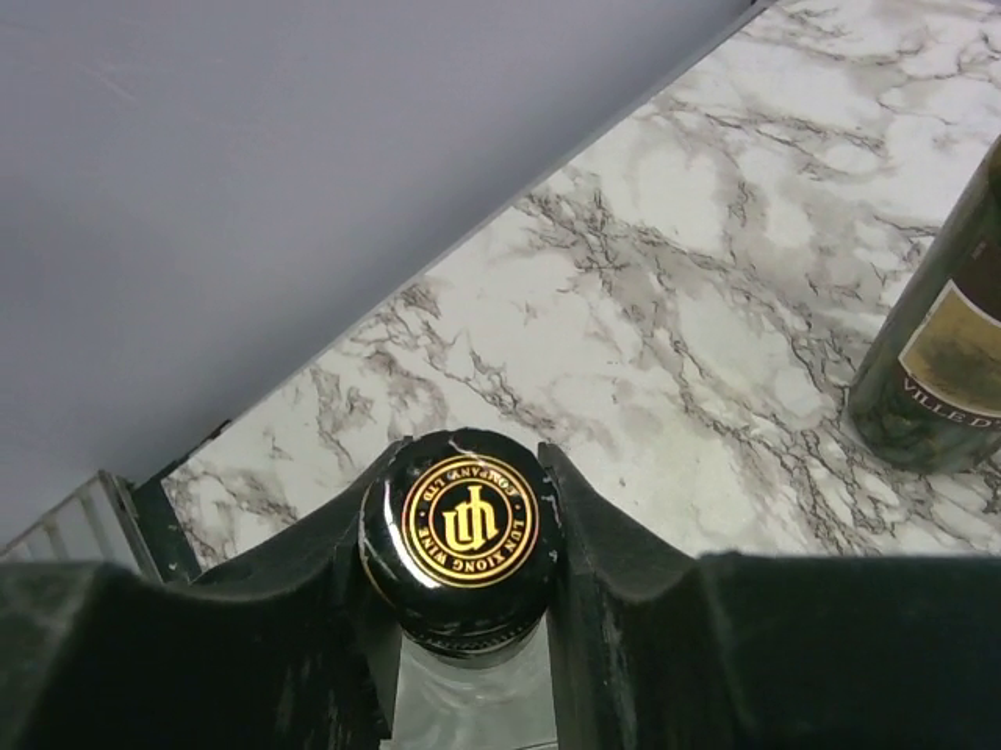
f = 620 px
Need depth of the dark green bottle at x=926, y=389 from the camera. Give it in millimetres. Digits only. 259
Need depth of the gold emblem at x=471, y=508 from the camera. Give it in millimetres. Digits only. 100
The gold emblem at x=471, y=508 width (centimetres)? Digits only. 2.2
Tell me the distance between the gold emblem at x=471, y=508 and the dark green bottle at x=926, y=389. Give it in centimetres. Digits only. 24.5
